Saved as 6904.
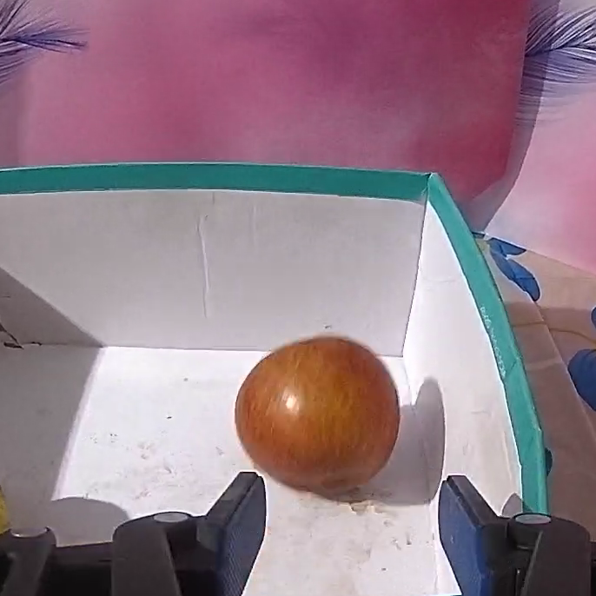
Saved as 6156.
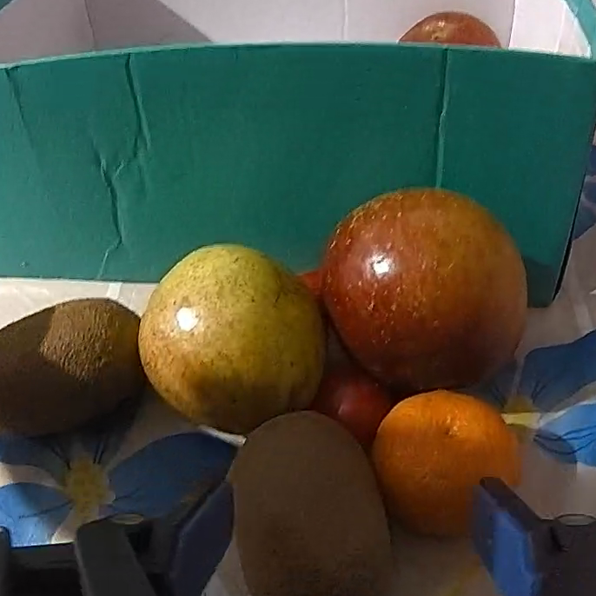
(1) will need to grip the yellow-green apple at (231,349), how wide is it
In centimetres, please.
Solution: Roughly 6.2 centimeters.
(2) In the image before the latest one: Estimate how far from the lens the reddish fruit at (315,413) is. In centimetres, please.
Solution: Roughly 23.9 centimeters from the viewpoint.
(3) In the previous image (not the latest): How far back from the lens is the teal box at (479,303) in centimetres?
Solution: Somewhere near 22.4 centimeters.
